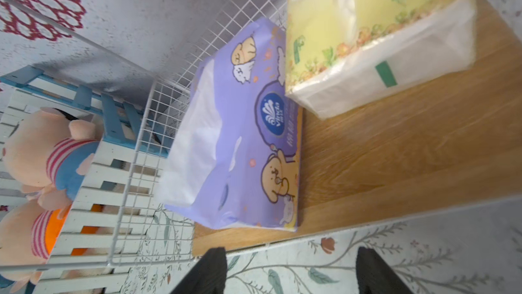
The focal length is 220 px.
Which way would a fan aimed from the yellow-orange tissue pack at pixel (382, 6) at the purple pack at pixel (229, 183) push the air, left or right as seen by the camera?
Left
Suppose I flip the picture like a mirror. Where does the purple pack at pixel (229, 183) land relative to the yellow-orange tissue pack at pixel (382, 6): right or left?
Right
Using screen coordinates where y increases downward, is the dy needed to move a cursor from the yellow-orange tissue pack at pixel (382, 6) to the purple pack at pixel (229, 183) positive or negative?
Positive
